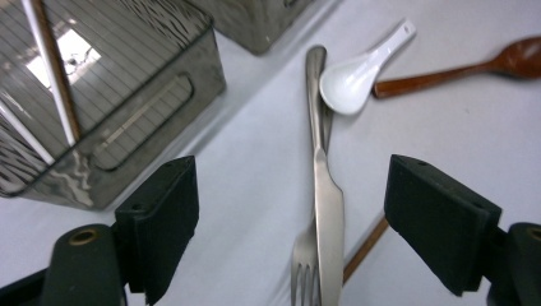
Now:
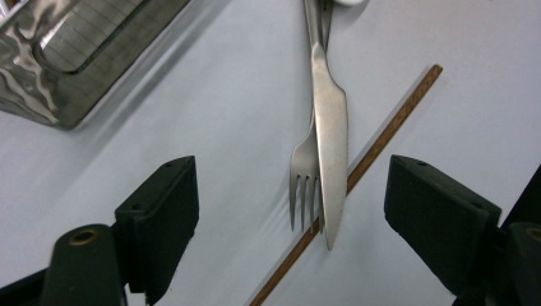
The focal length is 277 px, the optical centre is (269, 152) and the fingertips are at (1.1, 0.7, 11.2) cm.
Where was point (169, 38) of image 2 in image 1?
[192, 132]
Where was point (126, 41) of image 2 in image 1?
[159, 137]
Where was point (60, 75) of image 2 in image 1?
[103, 174]
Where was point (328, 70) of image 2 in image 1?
[328, 170]
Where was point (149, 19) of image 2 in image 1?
[179, 119]
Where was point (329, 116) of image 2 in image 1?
[328, 214]
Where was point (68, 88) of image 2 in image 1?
[107, 180]
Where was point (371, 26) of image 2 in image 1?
[367, 130]
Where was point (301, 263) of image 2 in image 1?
out of view
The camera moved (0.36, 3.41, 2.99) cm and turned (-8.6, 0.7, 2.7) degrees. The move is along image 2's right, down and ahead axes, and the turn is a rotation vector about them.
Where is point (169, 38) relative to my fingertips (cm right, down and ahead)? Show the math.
Match in image 1: (192, 132)
Lens distortion: small
Without the rotation = (192, 132) rotated by (8.6, -0.7, -2.7) degrees = (185, 93)
Parallax in y = 93 − 38 = 55 px
Pixels from centre = 93 − 152 = -59 px
Depth = (focal length × move down − pixels from centre × move ahead) ÷ parallax = (277 × 3.41 − (-59) × 2.99) ÷ 55 = (944.57 − (-176.41)) ÷ 55 = 1120.98 ÷ 55 = 20.4 cm
Right of the camera = (x − centre x) × depth ÷ focal length = (169 − 269) × 20.4 ÷ 277 = -7.4 cm
Down from the camera = (y − centre y) × depth ÷ focal length = (38 − 152) × 20.4 ÷ 277 = -8.4 cm
From the fingertips = (right, down, depth) − fingertips = (-7.4, -8.4, 20.4) − (1.1, 0.7, 11.2) = (-8.5, -9.1, 9.2) cm
If I closed now, would that point be between the fingertips? no
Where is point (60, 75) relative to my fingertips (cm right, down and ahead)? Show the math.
Match in image 1: (103, 174)
Lens distortion: small
Without the rotation = (103, 174) rotated by (8.6, -0.7, -2.7) degrees = (99, 140)
Parallax in y = 140 − 75 = 65 px
Pixels from centre = 140 − 152 = -12 px
Depth = (focal length × move down − pixels from centre × move ahead) ÷ parallax = (277 × 3.41 − (-12) × 2.99) ÷ 65 = (944.57 − (-35.88)) ÷ 65 = 980.45 ÷ 65 = 15.1 cm
Right of the camera = (x − centre x) × depth ÷ focal length = (60 − 269) × 15.1 ÷ 277 = -11.4 cm
Down from the camera = (y − centre y) × depth ÷ focal length = (75 − 152) × 15.1 ÷ 277 = -4.2 cm
From the fingertips = (right, down, depth) − fingertips = (-11.4, -4.2, 15.1) − (1.1, 0.7, 11.2) = (-12.5, -4.9, 3.9) cm
If I closed now, would that point be between the fingertips? no
